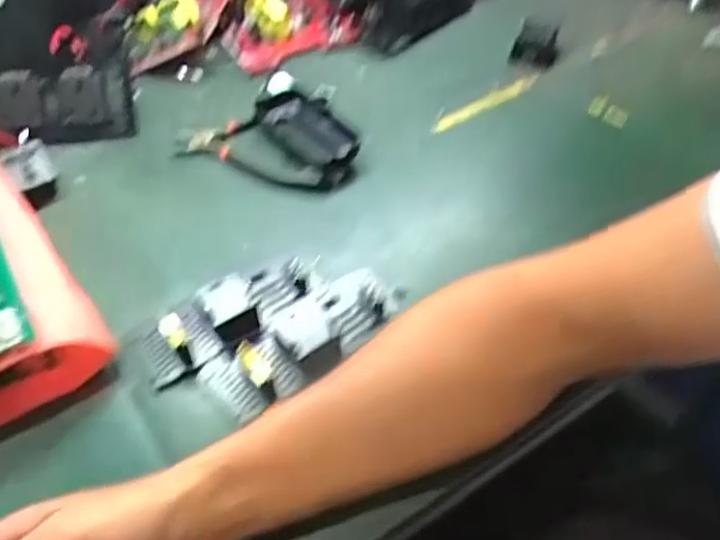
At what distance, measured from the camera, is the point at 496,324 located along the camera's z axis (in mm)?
375

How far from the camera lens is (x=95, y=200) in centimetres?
54.2

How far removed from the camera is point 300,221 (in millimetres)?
552

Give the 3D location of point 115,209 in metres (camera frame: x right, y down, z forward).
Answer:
(-0.206, -0.049, 0.542)

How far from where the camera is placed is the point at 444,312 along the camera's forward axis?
38.2cm

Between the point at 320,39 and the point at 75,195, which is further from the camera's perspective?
the point at 320,39

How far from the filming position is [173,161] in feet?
1.89

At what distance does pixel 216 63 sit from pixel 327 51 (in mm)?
118

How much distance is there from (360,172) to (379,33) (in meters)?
0.23

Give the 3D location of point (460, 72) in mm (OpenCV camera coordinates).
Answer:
(102, -204, 727)

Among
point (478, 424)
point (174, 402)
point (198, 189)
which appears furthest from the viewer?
point (198, 189)

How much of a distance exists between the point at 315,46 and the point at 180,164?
224 mm

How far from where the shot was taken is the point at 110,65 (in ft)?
2.07

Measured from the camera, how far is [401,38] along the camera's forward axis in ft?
2.35

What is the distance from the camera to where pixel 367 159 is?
57.3 centimetres

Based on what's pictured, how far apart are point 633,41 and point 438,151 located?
246 millimetres

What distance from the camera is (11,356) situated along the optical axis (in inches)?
14.81

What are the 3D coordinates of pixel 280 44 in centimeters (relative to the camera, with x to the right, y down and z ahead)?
(-8.3, -22.5, 68.4)

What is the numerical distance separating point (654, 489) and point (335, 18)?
0.53 metres

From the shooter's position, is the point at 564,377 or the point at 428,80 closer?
the point at 564,377

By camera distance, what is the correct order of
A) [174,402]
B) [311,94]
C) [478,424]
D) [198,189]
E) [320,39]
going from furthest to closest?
[320,39] → [311,94] → [198,189] → [174,402] → [478,424]

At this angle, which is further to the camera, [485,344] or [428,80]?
[428,80]

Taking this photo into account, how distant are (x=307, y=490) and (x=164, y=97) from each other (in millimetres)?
453
